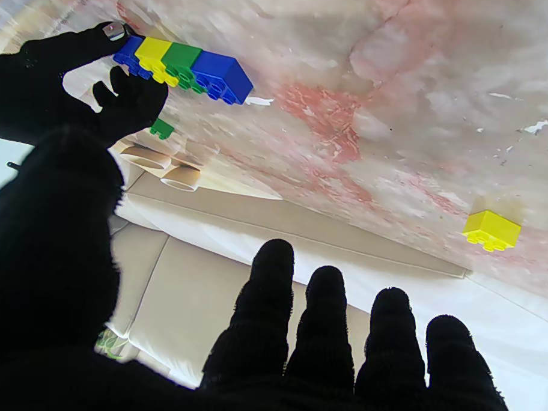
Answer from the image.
[request] Does a 90 mm opening suffice to grasp the blue brick at pixel (217, 70) across its width?
[reply] Yes
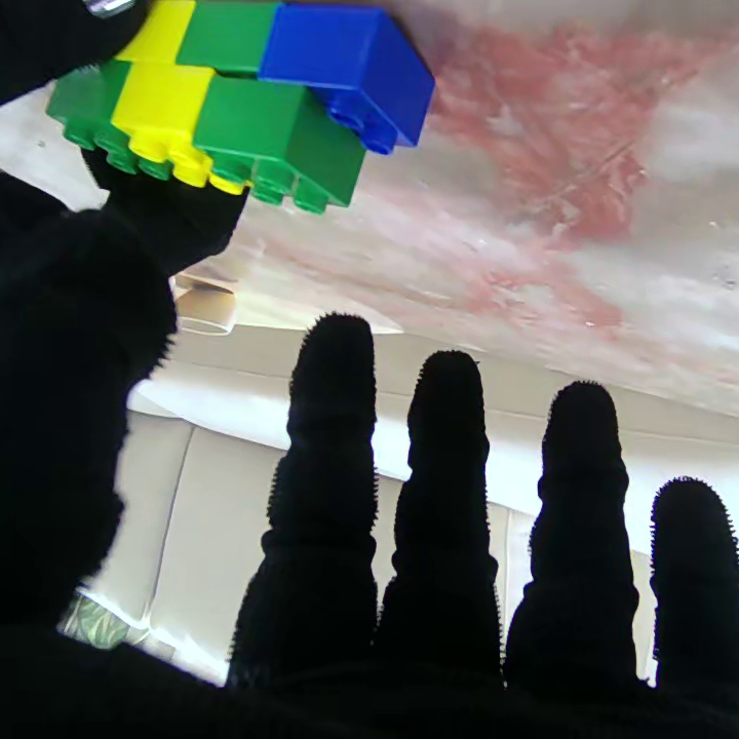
[request] Does a 60 mm opening suffice to grasp the green brick at pixel (270, 137) across its width?
[reply] Yes
